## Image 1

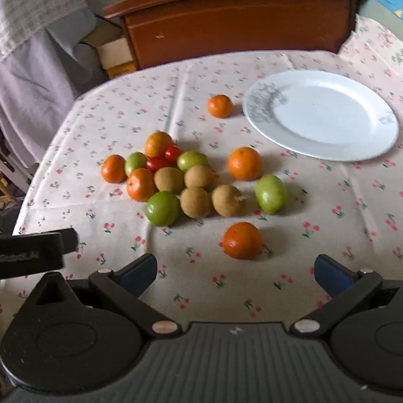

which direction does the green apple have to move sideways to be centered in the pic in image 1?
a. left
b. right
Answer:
a
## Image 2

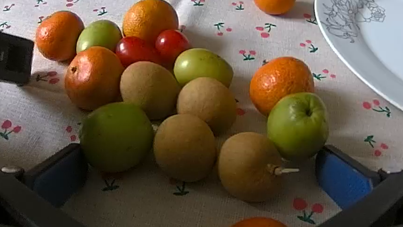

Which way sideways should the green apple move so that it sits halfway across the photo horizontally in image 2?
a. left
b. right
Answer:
b
